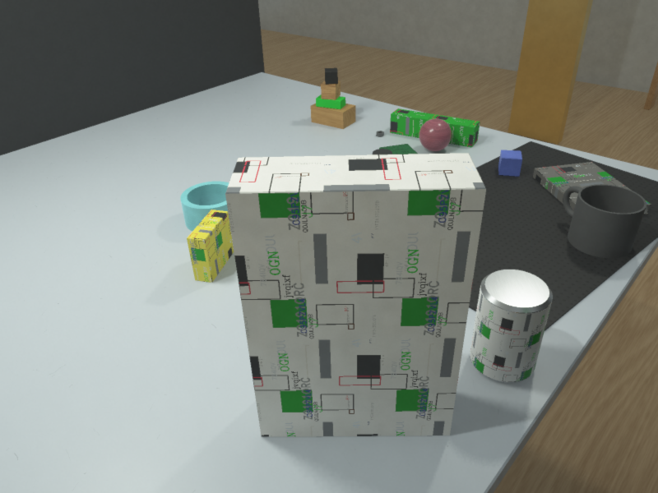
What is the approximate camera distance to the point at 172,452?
1.821 ft

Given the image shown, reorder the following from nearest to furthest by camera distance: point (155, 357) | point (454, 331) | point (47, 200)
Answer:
point (454, 331), point (155, 357), point (47, 200)

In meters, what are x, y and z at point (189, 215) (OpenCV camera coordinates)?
(-0.227, -0.050, 0.893)

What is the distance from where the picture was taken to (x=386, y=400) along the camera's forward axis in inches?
21.02

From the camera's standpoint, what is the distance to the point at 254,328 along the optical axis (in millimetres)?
484

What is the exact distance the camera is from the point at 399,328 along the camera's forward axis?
482 millimetres

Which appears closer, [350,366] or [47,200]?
[350,366]

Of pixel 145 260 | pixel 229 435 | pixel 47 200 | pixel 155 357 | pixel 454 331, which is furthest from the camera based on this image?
pixel 47 200

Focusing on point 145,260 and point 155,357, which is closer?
point 155,357

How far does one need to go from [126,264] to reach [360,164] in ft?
1.717

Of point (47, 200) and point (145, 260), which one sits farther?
point (47, 200)

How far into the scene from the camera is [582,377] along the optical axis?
1632 millimetres

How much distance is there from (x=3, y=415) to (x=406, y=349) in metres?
0.448

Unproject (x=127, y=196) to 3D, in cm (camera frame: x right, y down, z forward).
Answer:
(-37.3, -9.2, 101.9)

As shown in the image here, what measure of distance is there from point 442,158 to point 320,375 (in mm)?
229

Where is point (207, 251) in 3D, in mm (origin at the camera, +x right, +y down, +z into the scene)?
(-169, 6, 763)

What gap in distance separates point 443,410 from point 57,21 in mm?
1152

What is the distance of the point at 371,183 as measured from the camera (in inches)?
16.37

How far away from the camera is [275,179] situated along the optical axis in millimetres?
426

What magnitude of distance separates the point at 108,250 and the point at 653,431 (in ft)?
4.731

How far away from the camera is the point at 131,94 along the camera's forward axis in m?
1.376

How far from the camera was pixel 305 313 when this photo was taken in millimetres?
474

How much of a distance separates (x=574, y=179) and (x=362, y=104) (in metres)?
0.602
